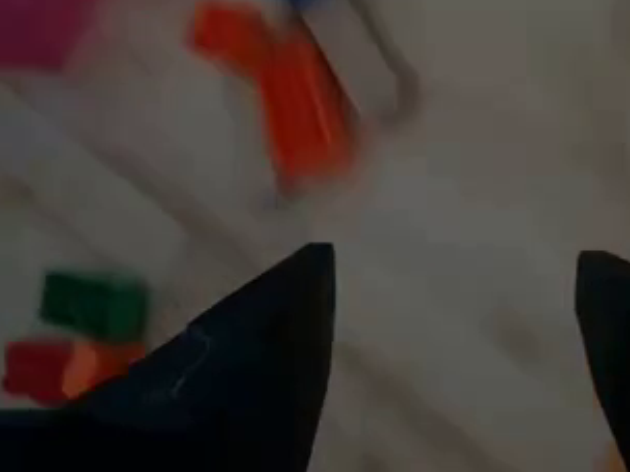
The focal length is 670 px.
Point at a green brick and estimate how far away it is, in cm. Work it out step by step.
Location: (96, 303)
Edge pixels: (89, 337), (99, 273)
Size in pixels = √((99 − 89)² + (337 − 273)²) = 65 px
True size ≈ 3.6 cm
Depth = focal length × true size / size in pixels = 670 × 3.6 / 65 = 37.1 cm
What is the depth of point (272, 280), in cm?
9.0
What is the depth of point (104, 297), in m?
0.37
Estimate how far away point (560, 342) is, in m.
0.28
